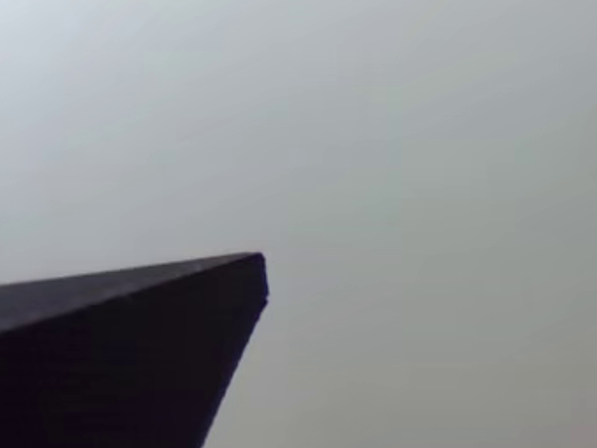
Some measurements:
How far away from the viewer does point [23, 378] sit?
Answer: About 5.9 cm.
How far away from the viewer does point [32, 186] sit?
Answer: About 70.2 cm.
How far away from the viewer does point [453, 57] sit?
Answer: About 67.5 cm.
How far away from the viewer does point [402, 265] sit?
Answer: About 67.6 cm.
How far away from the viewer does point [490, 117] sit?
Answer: About 67.2 cm.
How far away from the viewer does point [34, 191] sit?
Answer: About 70.2 cm.
